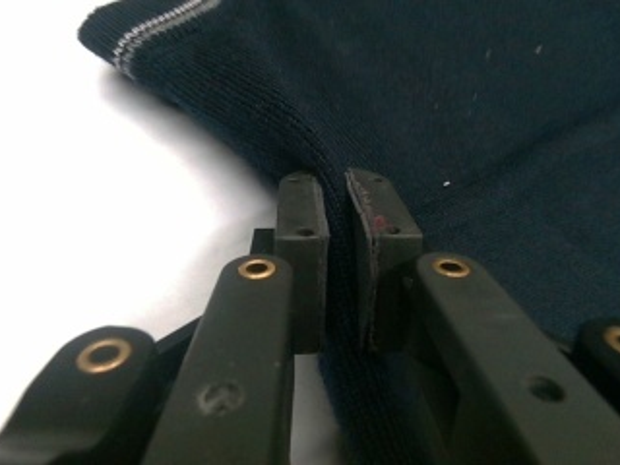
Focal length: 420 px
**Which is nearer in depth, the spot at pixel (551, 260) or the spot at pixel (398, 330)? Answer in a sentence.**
The spot at pixel (551, 260) and the spot at pixel (398, 330) differ in depth, and the closer of them is the spot at pixel (398, 330).

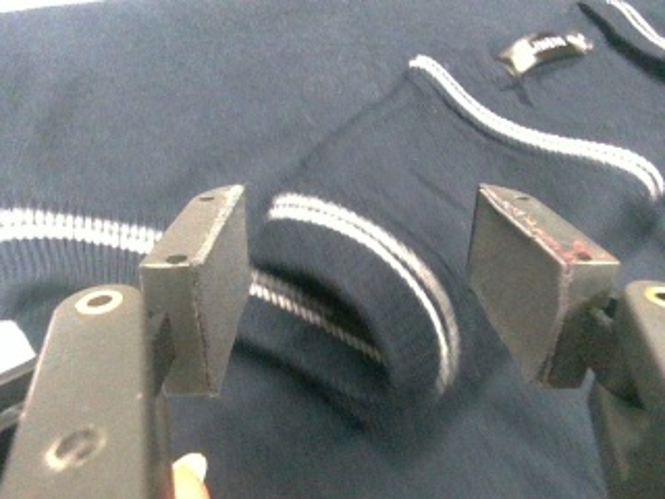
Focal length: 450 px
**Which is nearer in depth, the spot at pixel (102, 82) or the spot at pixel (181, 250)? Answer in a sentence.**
The spot at pixel (102, 82) and the spot at pixel (181, 250) differ in depth, and the closer of them is the spot at pixel (181, 250).

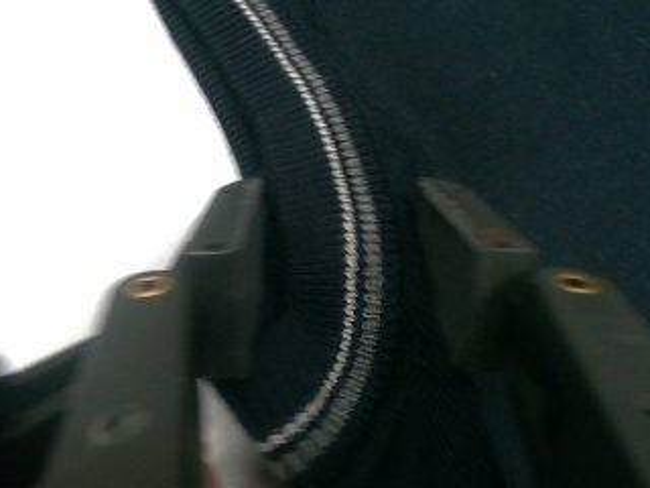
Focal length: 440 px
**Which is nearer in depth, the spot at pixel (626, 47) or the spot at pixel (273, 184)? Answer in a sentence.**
The spot at pixel (626, 47) and the spot at pixel (273, 184) differ in depth, and the closer of them is the spot at pixel (273, 184).

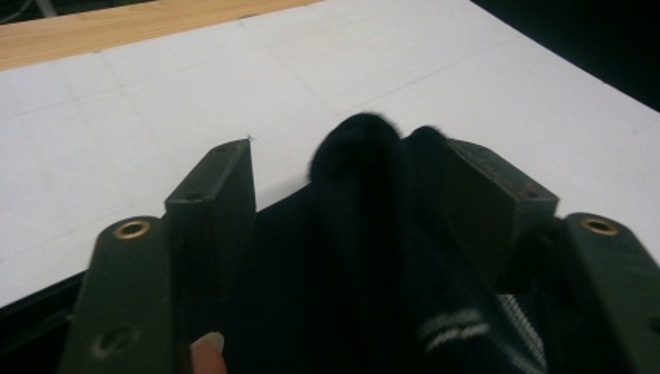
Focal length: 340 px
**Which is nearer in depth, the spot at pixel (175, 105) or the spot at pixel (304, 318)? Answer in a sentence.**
The spot at pixel (175, 105) and the spot at pixel (304, 318) differ in depth, and the closer of them is the spot at pixel (304, 318).

